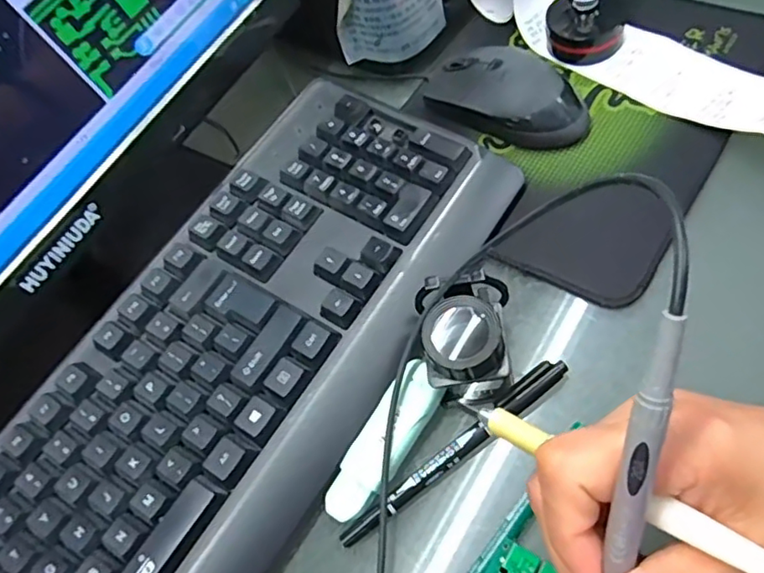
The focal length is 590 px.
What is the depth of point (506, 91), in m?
0.367
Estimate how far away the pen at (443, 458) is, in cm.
29.8
